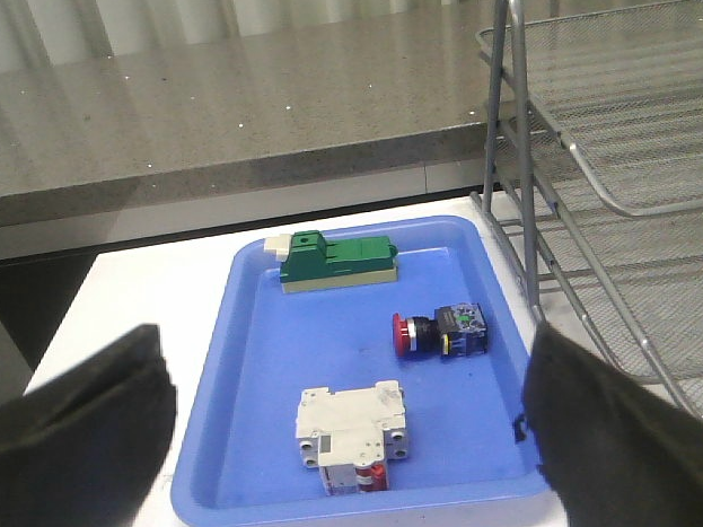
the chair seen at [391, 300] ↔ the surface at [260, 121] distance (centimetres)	Not in frame.
the green block seen at [336, 263] / the surface at [165, 22] distance (centimetres)	85.4
white block in view	True.
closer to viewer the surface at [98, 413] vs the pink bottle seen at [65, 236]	Not visible.
the surface at [23, 383] camera distance (centimetres)	79.1
